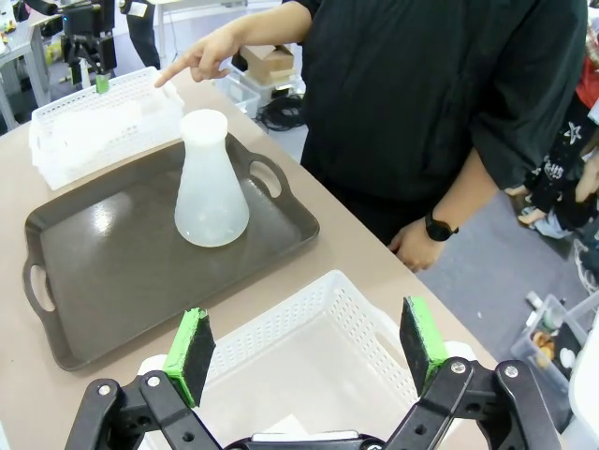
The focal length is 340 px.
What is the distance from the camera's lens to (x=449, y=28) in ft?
1.187

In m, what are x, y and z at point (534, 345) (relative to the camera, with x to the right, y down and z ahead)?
(0.993, 0.478, 1.147)

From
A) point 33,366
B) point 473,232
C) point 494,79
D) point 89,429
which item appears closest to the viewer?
point 89,429

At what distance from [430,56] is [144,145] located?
1.616ft

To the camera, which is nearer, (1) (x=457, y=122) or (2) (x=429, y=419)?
(2) (x=429, y=419)

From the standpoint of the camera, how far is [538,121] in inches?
14.28

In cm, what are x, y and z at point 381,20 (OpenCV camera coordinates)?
(11.4, -30.0, 40.8)

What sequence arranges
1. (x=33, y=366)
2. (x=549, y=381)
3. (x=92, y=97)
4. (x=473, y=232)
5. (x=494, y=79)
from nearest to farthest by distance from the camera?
(x=33, y=366) < (x=494, y=79) < (x=92, y=97) < (x=549, y=381) < (x=473, y=232)

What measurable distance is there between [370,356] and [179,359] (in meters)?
0.316

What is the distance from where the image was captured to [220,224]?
429mm

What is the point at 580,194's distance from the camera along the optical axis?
1.403m

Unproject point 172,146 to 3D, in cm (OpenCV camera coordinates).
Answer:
(-21.5, -14.4, 53.3)

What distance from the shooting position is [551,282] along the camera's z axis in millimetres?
1479

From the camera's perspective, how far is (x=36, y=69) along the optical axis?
1600mm

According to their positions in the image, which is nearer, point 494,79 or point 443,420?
point 443,420

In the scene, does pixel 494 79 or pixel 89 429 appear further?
pixel 494 79

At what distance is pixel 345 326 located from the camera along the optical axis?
0.393 m

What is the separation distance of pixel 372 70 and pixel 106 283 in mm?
480

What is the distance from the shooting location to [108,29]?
1.364ft

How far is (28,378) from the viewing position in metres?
0.301

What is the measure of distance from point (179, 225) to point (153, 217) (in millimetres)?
66

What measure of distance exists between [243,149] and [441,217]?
0.349 meters

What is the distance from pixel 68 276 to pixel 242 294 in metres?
0.252
